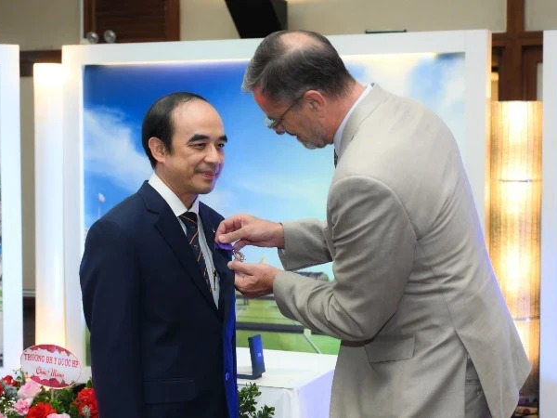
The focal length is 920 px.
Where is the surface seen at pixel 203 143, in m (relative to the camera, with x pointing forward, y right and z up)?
(2.27, -0.18, 0.16)

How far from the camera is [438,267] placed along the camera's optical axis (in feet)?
5.76

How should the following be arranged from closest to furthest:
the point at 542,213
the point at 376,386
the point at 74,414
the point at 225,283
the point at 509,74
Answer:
the point at 376,386 → the point at 225,283 → the point at 74,414 → the point at 542,213 → the point at 509,74

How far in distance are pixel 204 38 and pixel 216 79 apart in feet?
8.29

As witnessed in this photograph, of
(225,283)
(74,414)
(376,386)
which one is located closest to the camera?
(376,386)

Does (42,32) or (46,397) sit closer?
(46,397)

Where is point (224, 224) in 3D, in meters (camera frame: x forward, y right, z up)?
(2.22, -0.13, -0.04)

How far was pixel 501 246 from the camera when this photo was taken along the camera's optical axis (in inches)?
186

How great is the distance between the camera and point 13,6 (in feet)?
26.8

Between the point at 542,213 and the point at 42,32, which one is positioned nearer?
the point at 542,213

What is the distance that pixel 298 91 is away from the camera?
1.80 metres

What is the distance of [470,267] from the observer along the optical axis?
178cm

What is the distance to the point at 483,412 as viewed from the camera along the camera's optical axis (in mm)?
1851

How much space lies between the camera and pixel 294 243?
2.19 metres

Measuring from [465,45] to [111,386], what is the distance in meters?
3.07

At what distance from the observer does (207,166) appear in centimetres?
224

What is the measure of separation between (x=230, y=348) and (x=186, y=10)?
18.5 feet

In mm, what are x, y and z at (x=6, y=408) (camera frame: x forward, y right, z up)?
(2982, -885, -647)

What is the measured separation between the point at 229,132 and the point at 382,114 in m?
3.31

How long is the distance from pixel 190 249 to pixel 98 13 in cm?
603

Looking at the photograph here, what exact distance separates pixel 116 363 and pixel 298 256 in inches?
19.6

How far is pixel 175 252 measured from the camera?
215 cm

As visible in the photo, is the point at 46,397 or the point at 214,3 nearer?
the point at 46,397
